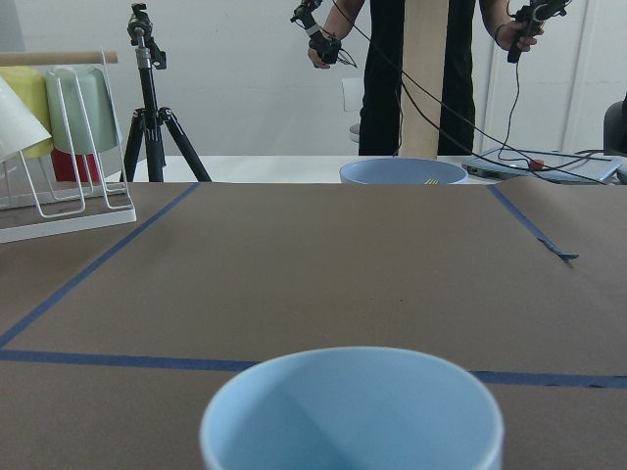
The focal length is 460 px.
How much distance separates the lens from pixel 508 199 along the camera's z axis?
547 millimetres

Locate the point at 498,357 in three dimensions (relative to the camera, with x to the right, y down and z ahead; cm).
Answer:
(10.8, 7.0, 26.7)

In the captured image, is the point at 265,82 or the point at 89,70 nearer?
the point at 89,70

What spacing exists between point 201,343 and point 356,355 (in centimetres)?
13.2

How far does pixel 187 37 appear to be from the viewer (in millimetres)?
2277

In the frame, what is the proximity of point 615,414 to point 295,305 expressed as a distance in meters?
0.197

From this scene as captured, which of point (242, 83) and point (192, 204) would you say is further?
point (242, 83)

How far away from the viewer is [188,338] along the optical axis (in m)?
0.291

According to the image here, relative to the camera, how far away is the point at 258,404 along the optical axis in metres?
0.179

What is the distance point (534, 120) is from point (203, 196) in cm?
227.6

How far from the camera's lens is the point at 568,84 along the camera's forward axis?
229.9 centimetres

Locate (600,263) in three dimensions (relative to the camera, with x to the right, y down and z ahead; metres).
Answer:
(0.240, 0.022, 0.381)

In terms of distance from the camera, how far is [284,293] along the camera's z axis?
1.127 ft

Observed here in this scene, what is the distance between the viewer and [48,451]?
20.9cm

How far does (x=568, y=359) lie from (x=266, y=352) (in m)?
0.177

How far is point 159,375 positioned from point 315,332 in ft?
0.320

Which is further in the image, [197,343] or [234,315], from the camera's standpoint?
[234,315]

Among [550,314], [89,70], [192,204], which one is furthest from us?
[192,204]

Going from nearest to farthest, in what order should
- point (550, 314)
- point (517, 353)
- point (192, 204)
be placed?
point (517, 353) < point (550, 314) < point (192, 204)

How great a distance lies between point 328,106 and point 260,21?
1.736 ft

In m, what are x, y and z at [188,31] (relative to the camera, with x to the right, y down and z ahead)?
(-0.624, -1.026, 2.268)

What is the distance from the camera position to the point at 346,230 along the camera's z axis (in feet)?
1.518

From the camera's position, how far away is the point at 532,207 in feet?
1.705
